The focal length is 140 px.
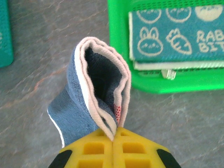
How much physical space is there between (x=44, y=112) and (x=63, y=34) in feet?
0.60

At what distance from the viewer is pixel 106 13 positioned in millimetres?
324

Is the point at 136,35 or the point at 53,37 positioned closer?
the point at 136,35

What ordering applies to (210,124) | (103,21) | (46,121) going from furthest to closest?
1. (103,21)
2. (46,121)
3. (210,124)

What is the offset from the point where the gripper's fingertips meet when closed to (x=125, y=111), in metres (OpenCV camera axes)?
(0.008, -0.015, 0.003)

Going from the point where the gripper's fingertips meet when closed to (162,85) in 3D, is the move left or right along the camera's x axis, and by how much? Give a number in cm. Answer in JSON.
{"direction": "right", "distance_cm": 7.2}

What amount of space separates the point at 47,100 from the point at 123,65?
26.1cm

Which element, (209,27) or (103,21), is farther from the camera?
(103,21)

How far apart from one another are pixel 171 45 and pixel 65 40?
23.4 cm

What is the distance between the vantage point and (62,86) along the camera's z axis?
30.1 cm

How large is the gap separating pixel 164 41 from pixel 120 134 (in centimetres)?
24.5

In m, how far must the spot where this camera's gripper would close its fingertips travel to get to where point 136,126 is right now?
0.19

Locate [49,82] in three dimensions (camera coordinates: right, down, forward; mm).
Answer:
(-142, 0, 305)

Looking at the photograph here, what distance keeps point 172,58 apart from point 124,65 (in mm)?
207

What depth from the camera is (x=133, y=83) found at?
0.20 meters

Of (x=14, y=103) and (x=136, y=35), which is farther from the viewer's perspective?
(x=14, y=103)

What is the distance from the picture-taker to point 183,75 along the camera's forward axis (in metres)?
0.27

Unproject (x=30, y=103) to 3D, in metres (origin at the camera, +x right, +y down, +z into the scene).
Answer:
(-0.184, 0.046, 0.300)

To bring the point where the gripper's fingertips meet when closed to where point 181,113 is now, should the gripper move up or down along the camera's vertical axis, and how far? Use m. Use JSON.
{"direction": "down", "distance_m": 0.025}

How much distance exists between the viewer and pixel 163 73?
0.27 meters

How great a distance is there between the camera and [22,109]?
0.982 ft

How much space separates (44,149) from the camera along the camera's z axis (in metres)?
0.28

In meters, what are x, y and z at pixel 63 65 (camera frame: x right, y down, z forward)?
(-0.113, -0.040, 0.310)

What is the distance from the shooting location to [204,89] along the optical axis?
0.18m

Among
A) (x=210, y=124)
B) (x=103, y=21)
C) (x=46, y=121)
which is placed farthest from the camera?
(x=103, y=21)

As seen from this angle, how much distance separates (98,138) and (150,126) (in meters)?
0.22

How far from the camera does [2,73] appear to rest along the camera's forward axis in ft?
1.05
